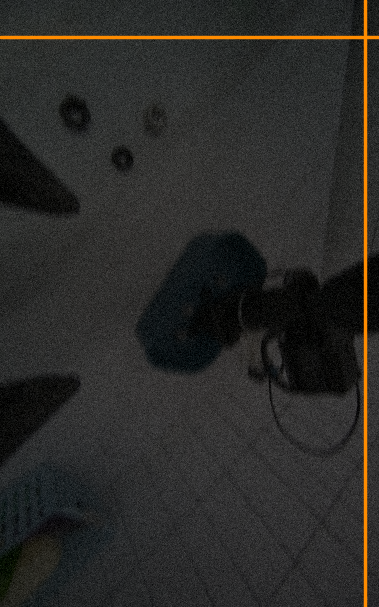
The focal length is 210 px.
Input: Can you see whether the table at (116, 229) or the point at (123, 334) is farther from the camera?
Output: the point at (123, 334)
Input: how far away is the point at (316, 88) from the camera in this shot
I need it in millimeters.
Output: 396 mm
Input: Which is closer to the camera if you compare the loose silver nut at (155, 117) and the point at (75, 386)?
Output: the point at (75, 386)
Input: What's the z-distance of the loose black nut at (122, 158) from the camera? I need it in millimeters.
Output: 259 mm
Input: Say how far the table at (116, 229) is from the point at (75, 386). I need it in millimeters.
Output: 237 mm
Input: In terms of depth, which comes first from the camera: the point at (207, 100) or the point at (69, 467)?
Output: the point at (207, 100)
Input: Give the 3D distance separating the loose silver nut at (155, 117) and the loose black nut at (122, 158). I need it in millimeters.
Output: 65 mm
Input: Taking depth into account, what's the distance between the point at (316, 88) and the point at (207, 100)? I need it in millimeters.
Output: 253 mm
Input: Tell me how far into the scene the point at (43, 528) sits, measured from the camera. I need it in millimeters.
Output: 343 mm
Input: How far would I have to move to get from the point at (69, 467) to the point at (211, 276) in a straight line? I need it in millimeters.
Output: 436 mm
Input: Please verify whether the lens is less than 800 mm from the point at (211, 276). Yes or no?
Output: yes
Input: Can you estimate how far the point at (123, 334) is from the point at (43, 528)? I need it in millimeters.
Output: 336 mm
